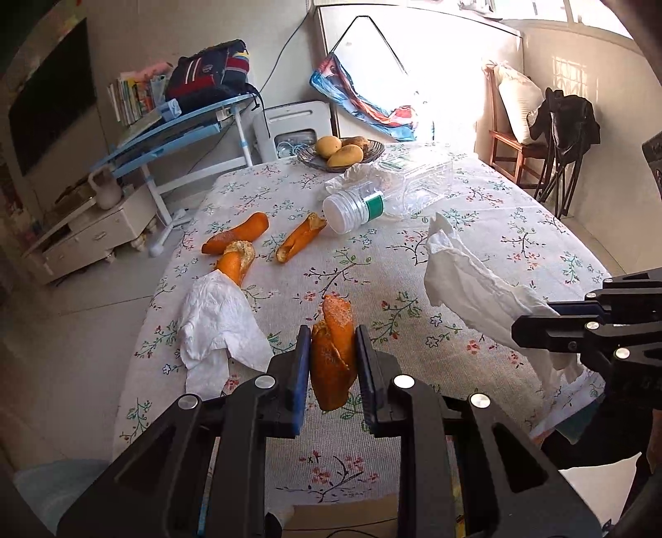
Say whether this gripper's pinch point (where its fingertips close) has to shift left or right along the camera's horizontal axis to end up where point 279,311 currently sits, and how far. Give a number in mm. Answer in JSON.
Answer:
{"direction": "left", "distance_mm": 39}

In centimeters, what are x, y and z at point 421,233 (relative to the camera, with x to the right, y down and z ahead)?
(9.4, -3.7, 24.7)

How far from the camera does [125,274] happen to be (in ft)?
3.406

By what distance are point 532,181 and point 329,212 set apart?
1496 mm

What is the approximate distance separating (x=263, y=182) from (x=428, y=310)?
0.335m

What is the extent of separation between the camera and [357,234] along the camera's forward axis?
257 millimetres

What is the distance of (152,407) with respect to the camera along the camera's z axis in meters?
0.134

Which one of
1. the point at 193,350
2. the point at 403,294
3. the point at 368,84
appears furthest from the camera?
the point at 368,84

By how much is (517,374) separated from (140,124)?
139.5 cm

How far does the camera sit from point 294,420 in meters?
0.065

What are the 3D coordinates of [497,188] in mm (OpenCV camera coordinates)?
(239, -114, 293)

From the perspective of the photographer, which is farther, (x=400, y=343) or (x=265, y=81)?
(x=265, y=81)

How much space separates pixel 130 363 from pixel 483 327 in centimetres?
27.1

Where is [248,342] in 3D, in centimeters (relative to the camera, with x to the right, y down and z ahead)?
(-5.8, 5.3, 17.2)

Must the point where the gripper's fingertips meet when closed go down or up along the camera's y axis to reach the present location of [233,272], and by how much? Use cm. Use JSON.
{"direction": "up", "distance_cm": 3.2}

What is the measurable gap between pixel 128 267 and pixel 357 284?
1.414 m

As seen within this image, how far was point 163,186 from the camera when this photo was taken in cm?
113.7

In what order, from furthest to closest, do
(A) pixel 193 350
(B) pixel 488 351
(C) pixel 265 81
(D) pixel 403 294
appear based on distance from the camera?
1. (C) pixel 265 81
2. (D) pixel 403 294
3. (A) pixel 193 350
4. (B) pixel 488 351

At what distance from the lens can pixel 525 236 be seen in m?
0.215

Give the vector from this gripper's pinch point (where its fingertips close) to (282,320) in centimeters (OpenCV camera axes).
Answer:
(-3.5, 0.4, 5.8)

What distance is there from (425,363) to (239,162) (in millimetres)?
1261

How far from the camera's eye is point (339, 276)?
217 millimetres

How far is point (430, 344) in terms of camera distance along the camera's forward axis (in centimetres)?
15.6

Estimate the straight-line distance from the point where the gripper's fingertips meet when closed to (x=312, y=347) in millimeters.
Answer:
23

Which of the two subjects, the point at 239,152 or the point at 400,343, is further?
the point at 239,152

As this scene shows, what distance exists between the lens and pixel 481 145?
1.165 metres

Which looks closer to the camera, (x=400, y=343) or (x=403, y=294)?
(x=400, y=343)
